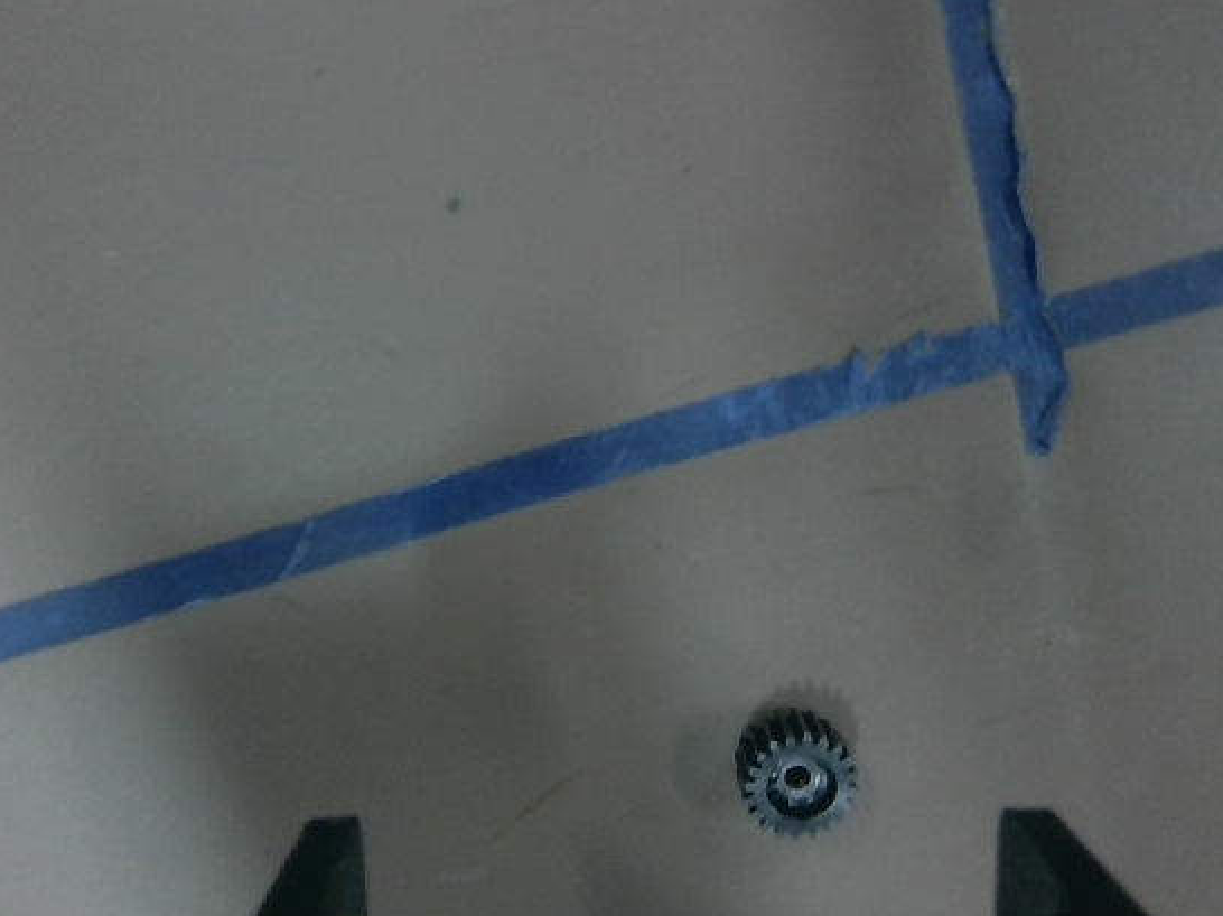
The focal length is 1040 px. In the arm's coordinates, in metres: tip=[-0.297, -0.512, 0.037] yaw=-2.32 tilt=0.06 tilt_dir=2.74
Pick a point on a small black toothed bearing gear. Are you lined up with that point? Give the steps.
Small black toothed bearing gear: at (794, 760)
Spot straight below the gripper: (654, 723)
Offset right in the picture ~ 0.025 m
Offset up in the picture ~ -0.005 m
Picture right, in the arm's axes = (cos(yaw), sin(yaw)) = (cos(-2.32), sin(-2.32)) = (-0.681, -0.732)
Picture up, in the arm's axes = (-sin(yaw), cos(yaw)) = (0.732, -0.681)
Move = offset right * picture right + offset up * picture up = 0.025 * (-0.681, -0.732) + (-0.005) * (0.732, -0.681) = (-0.021, -0.015) m
Goal = tip + move = (-0.297, -0.512) + (-0.021, -0.015) = (-0.318, -0.527) m
Distance to move = sqrt((-0.021)**2 + (-0.015)**2) = 0.026 m
Lined up (within 0.02 m)? 0.026 >= 0.02, so no
